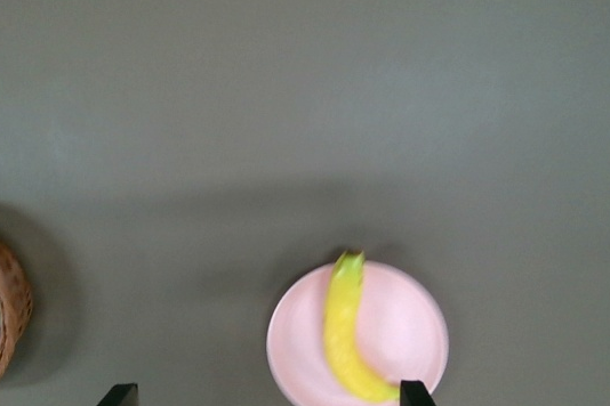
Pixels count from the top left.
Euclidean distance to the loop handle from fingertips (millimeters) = No loop handle visible.
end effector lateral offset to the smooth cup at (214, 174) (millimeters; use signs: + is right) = No smooth cup in view.
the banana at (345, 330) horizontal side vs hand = right
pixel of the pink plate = (410, 321)
